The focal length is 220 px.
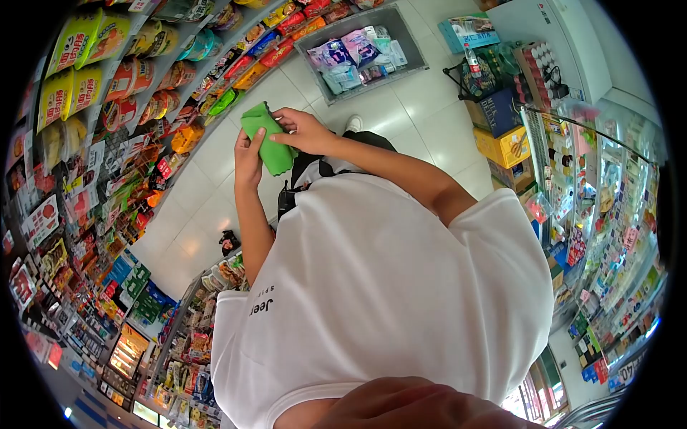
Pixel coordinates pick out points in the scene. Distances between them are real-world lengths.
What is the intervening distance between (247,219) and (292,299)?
26.3 cm

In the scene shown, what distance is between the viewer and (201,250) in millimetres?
1948

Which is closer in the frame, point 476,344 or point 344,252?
point 476,344

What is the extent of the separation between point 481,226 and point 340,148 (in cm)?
26.3

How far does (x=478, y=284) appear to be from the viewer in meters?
0.157

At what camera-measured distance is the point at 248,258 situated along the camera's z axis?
1.395 feet

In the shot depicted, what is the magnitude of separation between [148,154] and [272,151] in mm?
1286

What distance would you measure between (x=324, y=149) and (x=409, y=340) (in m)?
0.328

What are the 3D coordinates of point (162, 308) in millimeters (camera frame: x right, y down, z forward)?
(-2441, 1285, 2134)

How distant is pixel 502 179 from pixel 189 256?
9.837 ft

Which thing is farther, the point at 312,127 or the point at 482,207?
the point at 312,127

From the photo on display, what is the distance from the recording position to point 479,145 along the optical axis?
51.35 inches

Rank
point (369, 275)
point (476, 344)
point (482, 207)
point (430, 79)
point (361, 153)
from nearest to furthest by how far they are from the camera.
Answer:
point (476, 344) → point (369, 275) → point (482, 207) → point (361, 153) → point (430, 79)

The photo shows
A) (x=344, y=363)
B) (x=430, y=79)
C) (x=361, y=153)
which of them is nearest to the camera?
(x=344, y=363)

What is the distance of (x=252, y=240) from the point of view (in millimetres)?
422

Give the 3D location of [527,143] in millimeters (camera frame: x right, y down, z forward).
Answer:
(1180, -458, 929)

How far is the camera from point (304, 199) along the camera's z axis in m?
0.382

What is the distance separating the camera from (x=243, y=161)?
416mm

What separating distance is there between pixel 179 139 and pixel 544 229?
2.974m

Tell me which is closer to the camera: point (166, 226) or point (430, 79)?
point (430, 79)

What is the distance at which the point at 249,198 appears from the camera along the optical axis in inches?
17.31

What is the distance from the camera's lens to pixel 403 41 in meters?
0.884

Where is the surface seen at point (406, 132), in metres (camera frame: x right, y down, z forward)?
(0.463, -0.569, 1.348)
